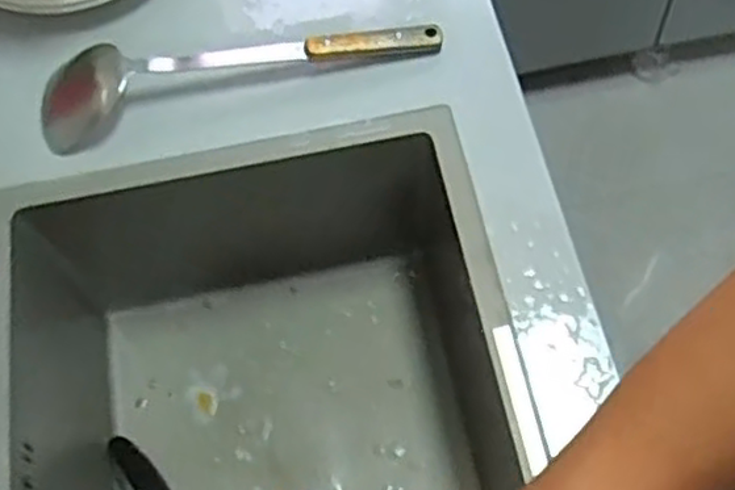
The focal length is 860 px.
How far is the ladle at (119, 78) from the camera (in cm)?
77.2
